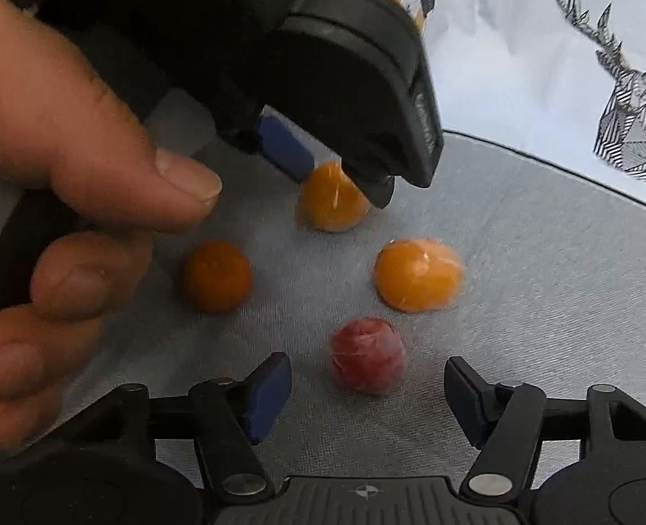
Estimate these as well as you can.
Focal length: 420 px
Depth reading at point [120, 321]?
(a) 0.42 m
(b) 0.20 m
b

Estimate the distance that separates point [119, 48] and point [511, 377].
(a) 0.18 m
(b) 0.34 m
a

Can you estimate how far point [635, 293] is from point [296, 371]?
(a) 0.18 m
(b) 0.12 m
a

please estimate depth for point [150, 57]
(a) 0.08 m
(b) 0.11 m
a

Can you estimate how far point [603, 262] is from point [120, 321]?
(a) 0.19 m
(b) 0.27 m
b

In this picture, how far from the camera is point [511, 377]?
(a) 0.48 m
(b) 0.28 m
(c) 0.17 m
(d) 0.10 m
c

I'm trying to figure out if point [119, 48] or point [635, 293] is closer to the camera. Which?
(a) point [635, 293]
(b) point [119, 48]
b

